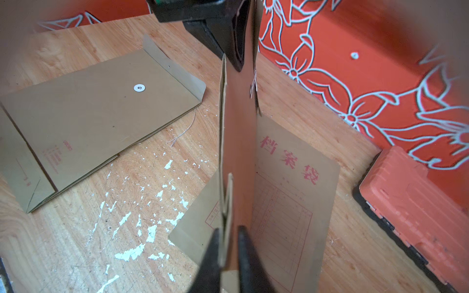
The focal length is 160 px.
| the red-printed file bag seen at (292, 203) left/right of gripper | Right |
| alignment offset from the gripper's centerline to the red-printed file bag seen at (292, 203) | Right 12 cm, down 16 cm |
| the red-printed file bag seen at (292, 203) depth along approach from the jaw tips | 18 cm |
